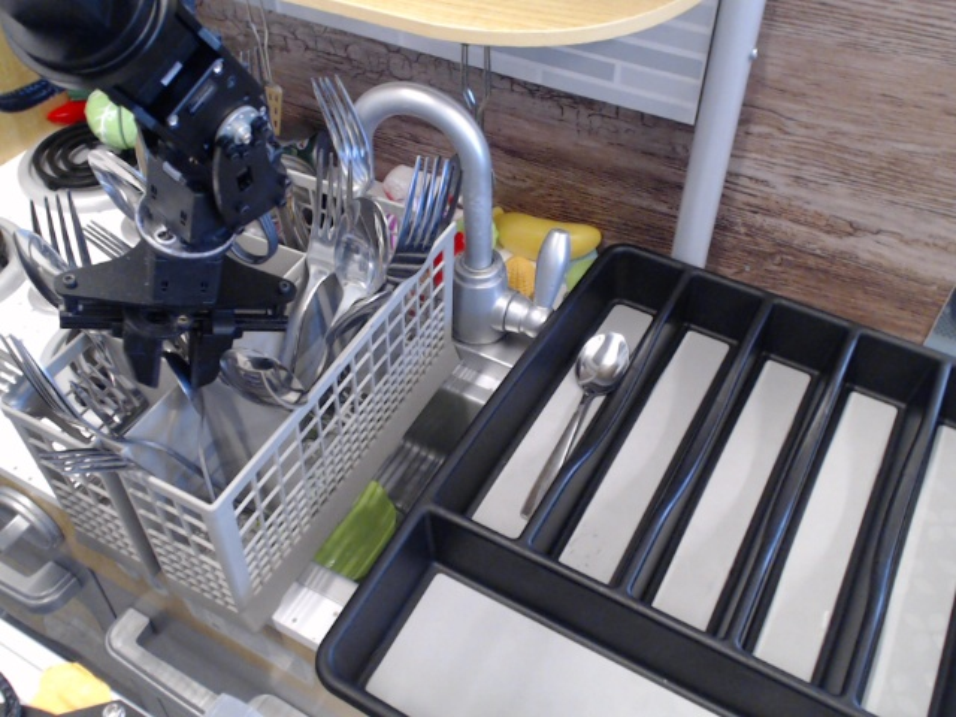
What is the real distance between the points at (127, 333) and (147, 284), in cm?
2.4
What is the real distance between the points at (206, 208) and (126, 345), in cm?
9.9
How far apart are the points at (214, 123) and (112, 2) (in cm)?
7.0
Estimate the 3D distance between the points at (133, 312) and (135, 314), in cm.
0.1
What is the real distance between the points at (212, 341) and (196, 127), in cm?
14.5
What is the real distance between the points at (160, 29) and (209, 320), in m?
0.197
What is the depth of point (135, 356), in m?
0.421
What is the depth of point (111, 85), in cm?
24.6
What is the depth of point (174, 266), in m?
0.379
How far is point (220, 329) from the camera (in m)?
0.419
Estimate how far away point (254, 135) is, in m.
0.325
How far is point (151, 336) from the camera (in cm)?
41.1
